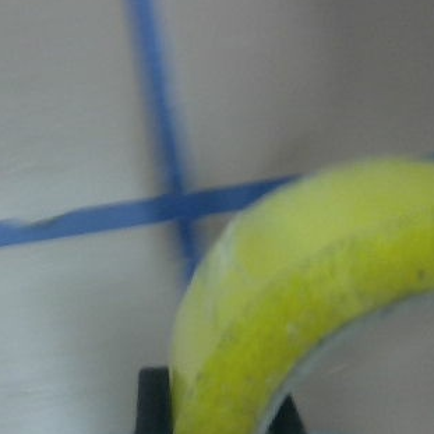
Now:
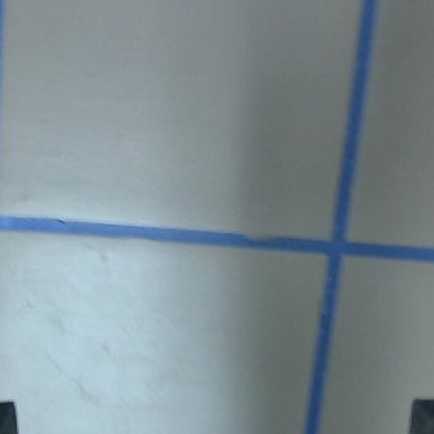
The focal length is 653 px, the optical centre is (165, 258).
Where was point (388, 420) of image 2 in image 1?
out of view
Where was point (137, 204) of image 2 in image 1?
out of view
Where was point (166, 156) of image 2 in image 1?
out of view
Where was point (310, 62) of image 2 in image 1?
out of view
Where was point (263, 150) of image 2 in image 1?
[5, 62]
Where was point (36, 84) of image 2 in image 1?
out of view
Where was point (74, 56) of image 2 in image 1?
out of view
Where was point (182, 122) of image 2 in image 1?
out of view
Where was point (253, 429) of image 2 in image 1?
out of view
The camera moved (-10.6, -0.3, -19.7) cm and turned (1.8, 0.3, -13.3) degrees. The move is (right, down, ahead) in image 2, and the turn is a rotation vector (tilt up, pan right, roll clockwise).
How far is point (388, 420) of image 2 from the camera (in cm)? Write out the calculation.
Match in image 1: out of view, so can't triangulate
Depth by eye ~ 45.9 cm
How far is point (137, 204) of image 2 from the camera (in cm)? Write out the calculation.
Match in image 1: out of view, so can't triangulate
Depth by eye ~ 44.3 cm
